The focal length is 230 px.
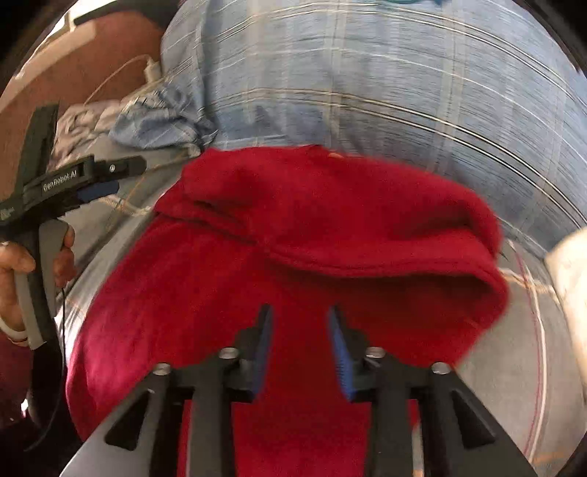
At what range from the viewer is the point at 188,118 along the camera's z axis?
37.1 cm

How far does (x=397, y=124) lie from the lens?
0.25 metres

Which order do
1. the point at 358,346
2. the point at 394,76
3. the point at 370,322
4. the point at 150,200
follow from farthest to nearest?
the point at 150,200, the point at 394,76, the point at 370,322, the point at 358,346

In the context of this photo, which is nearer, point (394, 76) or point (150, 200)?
point (394, 76)

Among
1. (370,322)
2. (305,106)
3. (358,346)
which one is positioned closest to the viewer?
(358,346)

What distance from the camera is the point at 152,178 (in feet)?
1.17

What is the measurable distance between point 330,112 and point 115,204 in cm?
40.1

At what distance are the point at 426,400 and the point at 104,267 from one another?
420 millimetres

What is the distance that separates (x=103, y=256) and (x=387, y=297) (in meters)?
0.42

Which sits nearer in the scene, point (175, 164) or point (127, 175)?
point (127, 175)

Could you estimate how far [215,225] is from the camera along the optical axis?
233mm

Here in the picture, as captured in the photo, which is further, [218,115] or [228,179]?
[218,115]

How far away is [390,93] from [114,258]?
48.1 centimetres

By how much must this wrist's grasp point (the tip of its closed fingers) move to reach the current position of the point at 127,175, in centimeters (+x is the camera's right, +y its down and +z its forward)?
(-15.3, -10.3, 2.1)

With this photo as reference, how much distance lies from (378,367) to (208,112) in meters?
0.50

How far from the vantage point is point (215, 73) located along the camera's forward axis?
13.21 inches

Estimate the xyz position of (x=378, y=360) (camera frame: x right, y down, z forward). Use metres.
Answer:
(0.028, 0.038, 0.068)

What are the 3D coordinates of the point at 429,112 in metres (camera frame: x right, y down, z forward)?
(0.173, -0.181, 0.218)

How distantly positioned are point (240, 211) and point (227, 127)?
0.953ft

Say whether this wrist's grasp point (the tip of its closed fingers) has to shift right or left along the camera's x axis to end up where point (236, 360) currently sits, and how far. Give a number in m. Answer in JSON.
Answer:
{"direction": "left", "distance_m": 0.023}

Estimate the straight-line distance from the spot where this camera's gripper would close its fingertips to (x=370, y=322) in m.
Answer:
0.05

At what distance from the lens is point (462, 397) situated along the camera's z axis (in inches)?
1.75

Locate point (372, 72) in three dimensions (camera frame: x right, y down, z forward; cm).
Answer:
(10.3, -24.6, 22.6)

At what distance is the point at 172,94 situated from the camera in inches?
14.07

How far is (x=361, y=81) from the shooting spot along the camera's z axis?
0.789 feet

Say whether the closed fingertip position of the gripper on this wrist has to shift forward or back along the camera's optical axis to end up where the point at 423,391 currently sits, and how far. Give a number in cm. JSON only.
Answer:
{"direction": "back", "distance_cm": 7.3}

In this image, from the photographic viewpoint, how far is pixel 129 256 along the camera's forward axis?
0.715 feet
